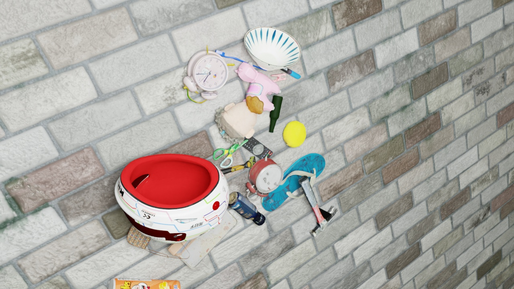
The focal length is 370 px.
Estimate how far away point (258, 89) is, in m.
1.108
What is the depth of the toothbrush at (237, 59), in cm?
113.4
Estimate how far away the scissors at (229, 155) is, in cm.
118.3
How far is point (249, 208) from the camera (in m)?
1.223
